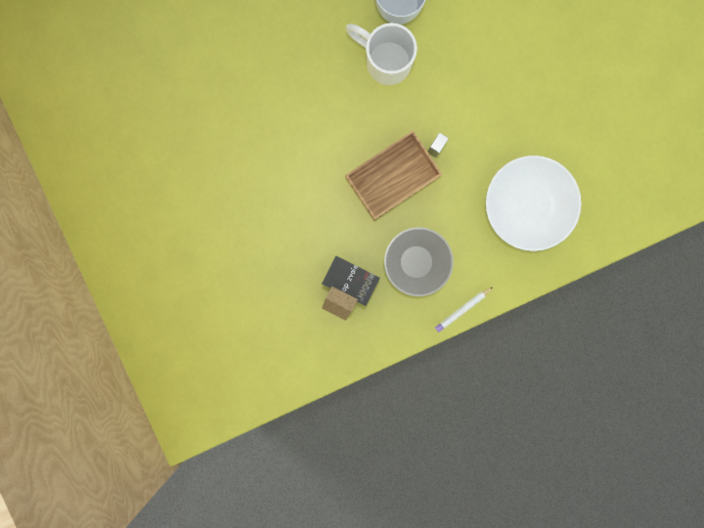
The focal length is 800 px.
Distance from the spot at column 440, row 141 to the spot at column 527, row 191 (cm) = 16 centimeters
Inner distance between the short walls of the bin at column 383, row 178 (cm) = 12 centimeters
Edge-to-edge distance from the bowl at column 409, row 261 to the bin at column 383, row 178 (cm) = 4 centimeters
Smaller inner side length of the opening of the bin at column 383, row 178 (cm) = 7 centimeters
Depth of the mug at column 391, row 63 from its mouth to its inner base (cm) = 8 centimeters
